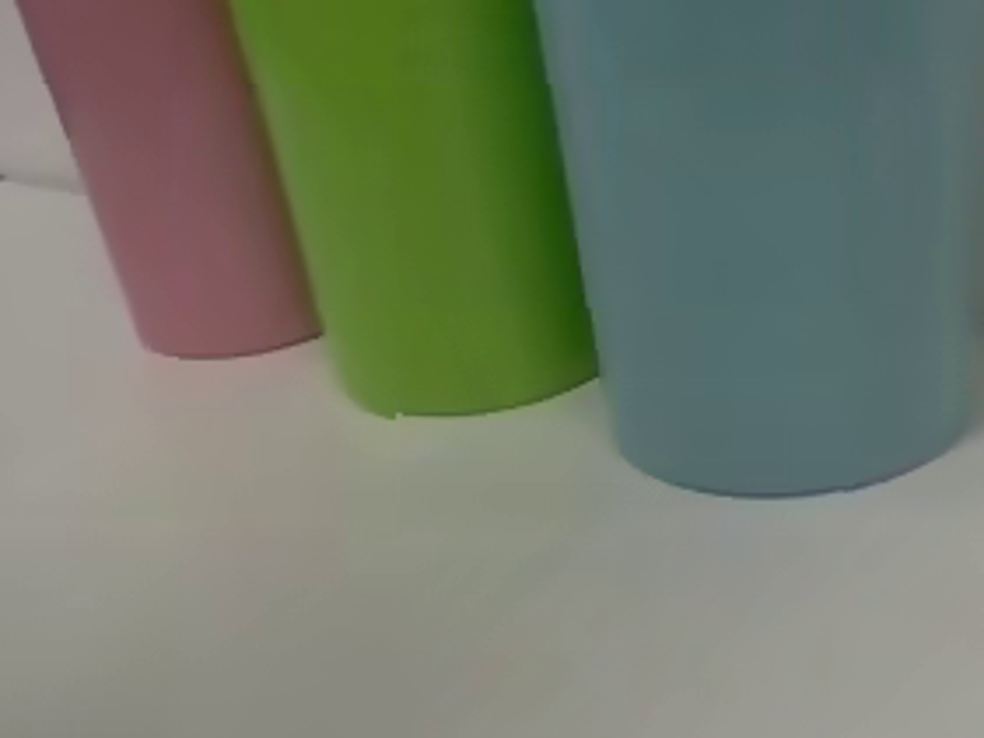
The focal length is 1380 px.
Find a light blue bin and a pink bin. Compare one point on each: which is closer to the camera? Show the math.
Light blue bin: pixel (765, 85), depth ≈ 43.7 cm
Pink bin: pixel (124, 8), depth ≈ 62.1 cm
Compare the depths: 43.7 < 62.1
Answer: light blue bin
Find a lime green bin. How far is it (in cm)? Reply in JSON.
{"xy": [390, 47], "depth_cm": 53.2}
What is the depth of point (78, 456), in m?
0.650
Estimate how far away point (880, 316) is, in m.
0.486
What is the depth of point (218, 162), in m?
0.660
